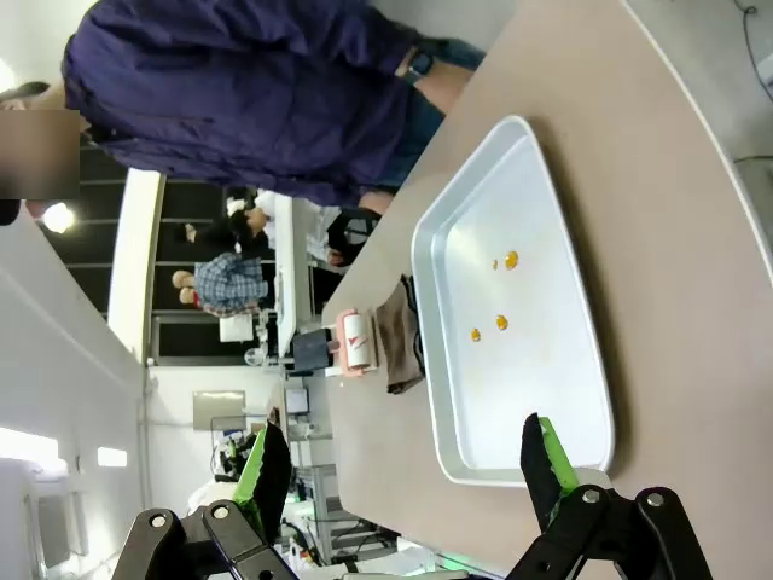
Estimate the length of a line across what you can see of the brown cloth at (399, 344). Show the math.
True span ≈ 16.7 cm
Edge pixels: (392, 292), (406, 389)
Apparent span = sqrt((406 - 392)^2 + (389 - 292)^2) = 98 px
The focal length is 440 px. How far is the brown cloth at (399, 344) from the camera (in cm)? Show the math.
Depth = focal length * true span / apparent span = 440 * 16.7 / 98 = 75.0 cm
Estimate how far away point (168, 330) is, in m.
5.658
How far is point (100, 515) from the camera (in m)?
3.067
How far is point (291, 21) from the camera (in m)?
0.573
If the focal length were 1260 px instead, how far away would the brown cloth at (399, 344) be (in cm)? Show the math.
Depth = focal length * true span / apparent span = 1260 * 16.7 / 98 = 214.7 cm
